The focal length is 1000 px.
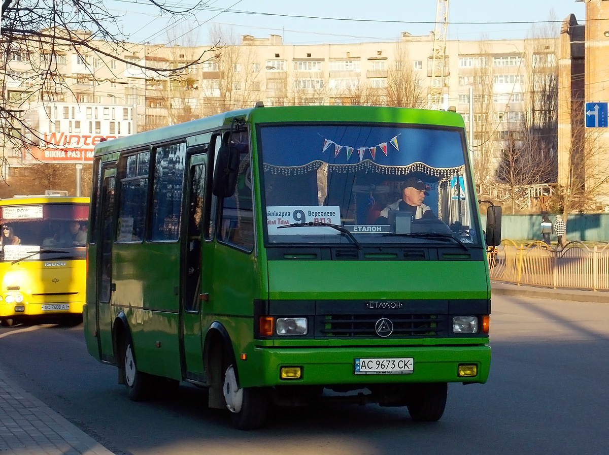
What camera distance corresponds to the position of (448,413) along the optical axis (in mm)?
9102

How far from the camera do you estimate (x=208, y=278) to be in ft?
28.0

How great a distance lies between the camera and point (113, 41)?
11773 millimetres

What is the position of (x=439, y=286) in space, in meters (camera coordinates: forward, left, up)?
(7.77, -1.05, -0.46)

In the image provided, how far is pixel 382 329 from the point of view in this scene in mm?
7633

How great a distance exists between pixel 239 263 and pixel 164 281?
1.85 metres

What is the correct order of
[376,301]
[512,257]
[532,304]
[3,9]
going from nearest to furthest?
[376,301] < [3,9] < [532,304] < [512,257]

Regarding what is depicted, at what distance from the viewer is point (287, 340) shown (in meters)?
7.44

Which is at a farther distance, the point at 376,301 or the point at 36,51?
the point at 36,51

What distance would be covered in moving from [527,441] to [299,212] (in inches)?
97.3

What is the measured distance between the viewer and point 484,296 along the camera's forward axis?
791cm

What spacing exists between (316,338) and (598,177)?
60.0 meters

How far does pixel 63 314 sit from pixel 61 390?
402 inches

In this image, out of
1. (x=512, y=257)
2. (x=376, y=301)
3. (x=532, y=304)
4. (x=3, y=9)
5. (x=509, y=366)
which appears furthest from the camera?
(x=512, y=257)

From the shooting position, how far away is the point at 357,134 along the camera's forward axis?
322 inches

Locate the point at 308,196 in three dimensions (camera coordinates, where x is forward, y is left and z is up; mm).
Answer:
(7844, -34, 245)

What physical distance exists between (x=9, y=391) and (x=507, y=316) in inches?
496

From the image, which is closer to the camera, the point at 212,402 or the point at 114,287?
the point at 212,402

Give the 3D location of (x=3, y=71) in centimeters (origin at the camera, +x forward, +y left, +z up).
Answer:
(1259, 379, 196)

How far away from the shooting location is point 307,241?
25.2ft

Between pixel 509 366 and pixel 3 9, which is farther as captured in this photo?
pixel 509 366

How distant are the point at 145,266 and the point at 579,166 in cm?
5456

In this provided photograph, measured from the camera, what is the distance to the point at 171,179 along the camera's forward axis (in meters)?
9.73
